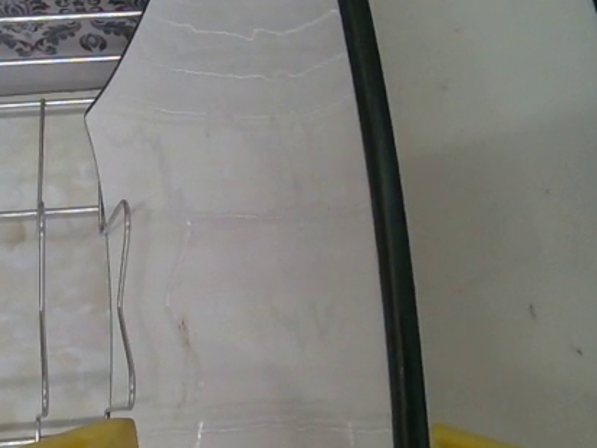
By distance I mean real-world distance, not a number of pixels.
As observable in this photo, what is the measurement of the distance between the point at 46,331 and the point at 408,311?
0.253 metres

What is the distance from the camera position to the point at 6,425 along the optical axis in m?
0.271

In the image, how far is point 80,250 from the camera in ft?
0.981

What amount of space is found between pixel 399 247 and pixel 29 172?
278 millimetres

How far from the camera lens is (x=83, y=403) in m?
0.279

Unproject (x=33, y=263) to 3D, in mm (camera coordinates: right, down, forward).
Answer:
(-142, 21, 294)

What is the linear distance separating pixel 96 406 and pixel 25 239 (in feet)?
0.320

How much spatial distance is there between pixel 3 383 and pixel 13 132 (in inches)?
5.45

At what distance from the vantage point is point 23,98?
31.4cm

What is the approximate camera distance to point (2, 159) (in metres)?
0.307

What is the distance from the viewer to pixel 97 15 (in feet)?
0.870

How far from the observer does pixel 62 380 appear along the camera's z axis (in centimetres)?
28.0

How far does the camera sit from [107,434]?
8.1 cm

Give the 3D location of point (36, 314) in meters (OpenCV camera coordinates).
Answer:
(-0.137, 0.047, 0.288)

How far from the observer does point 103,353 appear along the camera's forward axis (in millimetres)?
287

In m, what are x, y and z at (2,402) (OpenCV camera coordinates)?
(-0.149, 0.090, 0.274)
